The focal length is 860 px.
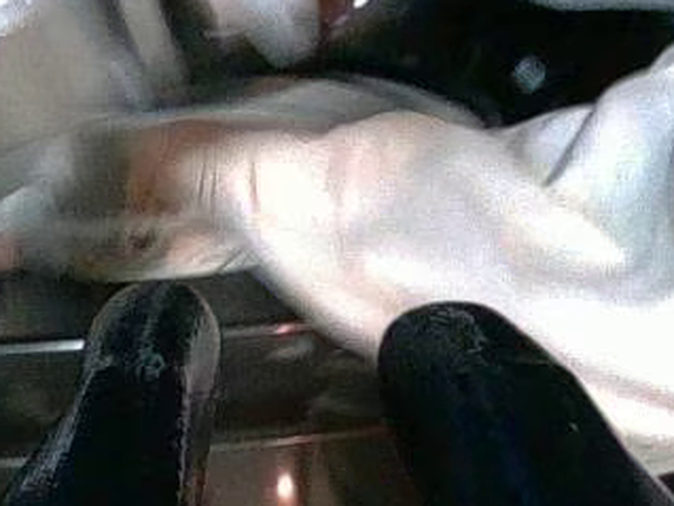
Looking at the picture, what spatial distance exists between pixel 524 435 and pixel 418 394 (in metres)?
0.015

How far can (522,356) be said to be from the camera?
8.7 cm

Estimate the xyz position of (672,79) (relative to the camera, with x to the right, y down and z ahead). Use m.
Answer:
(0.130, -0.068, 0.352)

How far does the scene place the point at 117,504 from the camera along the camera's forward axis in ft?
0.204

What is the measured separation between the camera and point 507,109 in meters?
0.560

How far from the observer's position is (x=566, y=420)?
75mm

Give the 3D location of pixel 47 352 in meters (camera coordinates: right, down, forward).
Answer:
(-0.114, 0.039, 0.323)

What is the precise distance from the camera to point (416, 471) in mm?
86

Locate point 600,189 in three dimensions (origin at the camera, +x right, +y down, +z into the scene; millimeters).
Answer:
(100, -25, 343)

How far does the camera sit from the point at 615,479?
69 mm

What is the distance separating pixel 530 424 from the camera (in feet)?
0.241

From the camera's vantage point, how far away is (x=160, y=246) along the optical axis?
0.364 metres

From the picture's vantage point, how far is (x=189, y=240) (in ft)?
1.176
